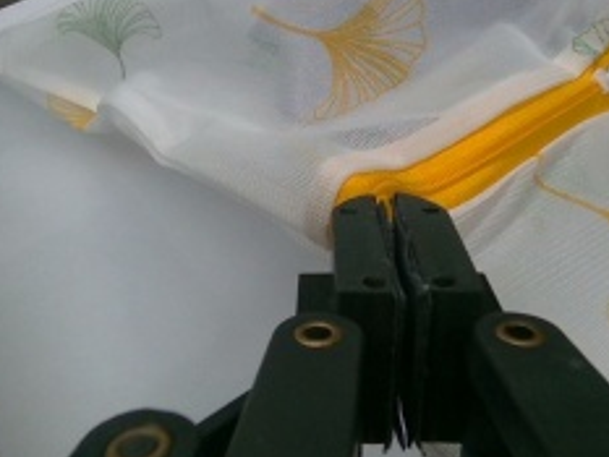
Between the zipper @ (503, 139) and the surface at (150, 327), what's the distance?
Answer: 12.9 cm
Along the viewing direction, how far away is the zipper @ (503, 139)?
Answer: 15.4 cm
Tell me which of the surface at (314, 340) and the surface at (165, 301) is more distant from the lens.
Answer: the surface at (165, 301)
What's the range from the camera to the surface at (150, 327)?
Answer: 19.7 cm
Given the surface at (346, 173) and the surface at (584, 361), return the one closer to the camera.
Answer: the surface at (584, 361)
